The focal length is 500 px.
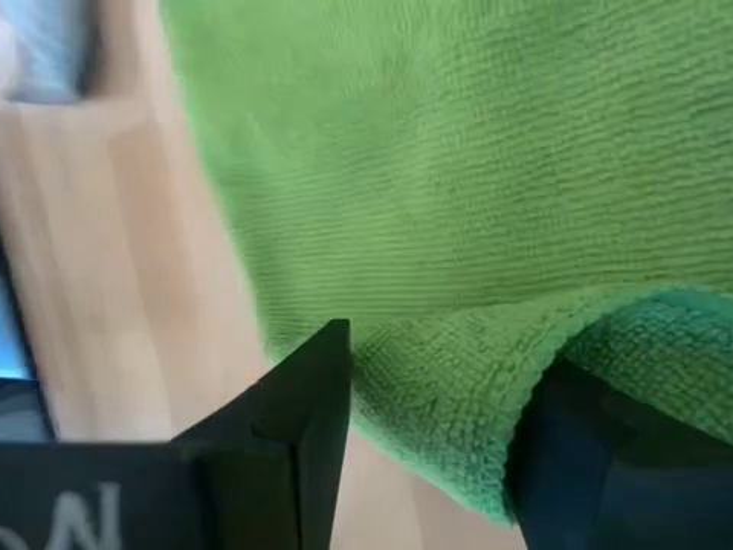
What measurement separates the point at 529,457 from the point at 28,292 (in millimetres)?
345

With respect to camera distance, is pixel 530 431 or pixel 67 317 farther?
pixel 67 317

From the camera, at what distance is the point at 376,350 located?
0.330 feet

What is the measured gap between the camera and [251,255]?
0.507 ft

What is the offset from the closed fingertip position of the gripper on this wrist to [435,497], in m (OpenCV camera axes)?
(0.009, 0.042, 0.026)

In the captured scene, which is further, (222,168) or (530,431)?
(222,168)

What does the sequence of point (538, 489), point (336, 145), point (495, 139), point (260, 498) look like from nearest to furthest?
1. point (260, 498)
2. point (538, 489)
3. point (495, 139)
4. point (336, 145)

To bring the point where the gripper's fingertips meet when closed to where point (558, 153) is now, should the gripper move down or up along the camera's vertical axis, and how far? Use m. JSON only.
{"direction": "up", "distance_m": 0.041}

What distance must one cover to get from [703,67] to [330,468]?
0.283 feet

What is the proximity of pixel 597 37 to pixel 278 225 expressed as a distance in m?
0.09

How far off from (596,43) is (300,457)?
0.266ft

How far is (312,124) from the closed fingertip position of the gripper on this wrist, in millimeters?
67

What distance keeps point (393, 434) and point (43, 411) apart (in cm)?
36.3

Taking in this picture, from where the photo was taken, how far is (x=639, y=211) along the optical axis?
85mm

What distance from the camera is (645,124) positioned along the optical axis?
0.08 m

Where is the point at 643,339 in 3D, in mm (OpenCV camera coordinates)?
(47, 11, 83)

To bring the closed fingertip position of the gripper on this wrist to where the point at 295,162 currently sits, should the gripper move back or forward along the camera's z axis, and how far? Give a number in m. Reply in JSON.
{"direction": "forward", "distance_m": 0.029}

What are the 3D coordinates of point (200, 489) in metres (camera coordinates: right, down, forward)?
(-0.013, 0.017, 0.038)

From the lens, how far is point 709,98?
0.07 meters

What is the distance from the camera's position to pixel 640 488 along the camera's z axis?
5.3 centimetres

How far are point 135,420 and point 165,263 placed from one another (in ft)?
0.34

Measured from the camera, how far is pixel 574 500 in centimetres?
6.6

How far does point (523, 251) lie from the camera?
0.10 metres

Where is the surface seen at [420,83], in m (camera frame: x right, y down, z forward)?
(0.012, -0.041, 0.106)

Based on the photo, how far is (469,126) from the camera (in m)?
0.10

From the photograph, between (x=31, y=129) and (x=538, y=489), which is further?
(x=31, y=129)

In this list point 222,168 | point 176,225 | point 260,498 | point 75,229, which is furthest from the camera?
point 75,229
